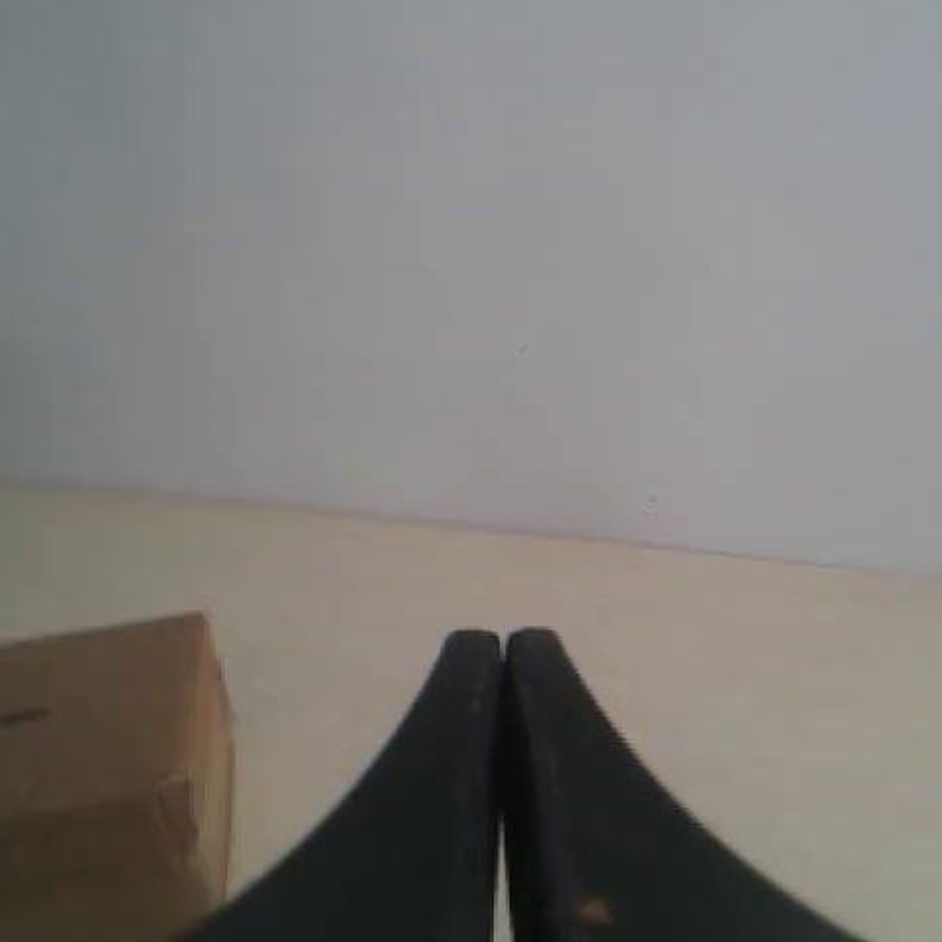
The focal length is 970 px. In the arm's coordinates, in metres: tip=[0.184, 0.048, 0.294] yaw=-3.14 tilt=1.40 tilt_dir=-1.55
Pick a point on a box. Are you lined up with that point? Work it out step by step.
Box: pixel (50, 775)
Spot straight below the gripper: below the picture
Offset right in the picture ≈ -0.203 m
Offset up in the picture ≈ 0.195 m
Picture right, in the arm's axes = (cos(yaw), sin(yaw)) = (cos(-3.14), sin(-3.14)) = (-1.000, -0.002)
Picture up, in the arm's axes = (-sin(yaw), cos(yaw)) = (0.002, -1.000)
Move = offset right × picture right + offset up × picture up = -0.203 × (-1.000, -0.002) + 0.195 × (0.002, -1.000) = (0.203, -0.195) m
New position = tip + move = (0.184, 0.048) + (0.203, -0.195) = (0.387, -0.147) m
Length of the move = √(0.203² + (-0.195)²) = 0.281 m
Lined up (within 0.02 m)? 0.281 ≥ 0.02, so no
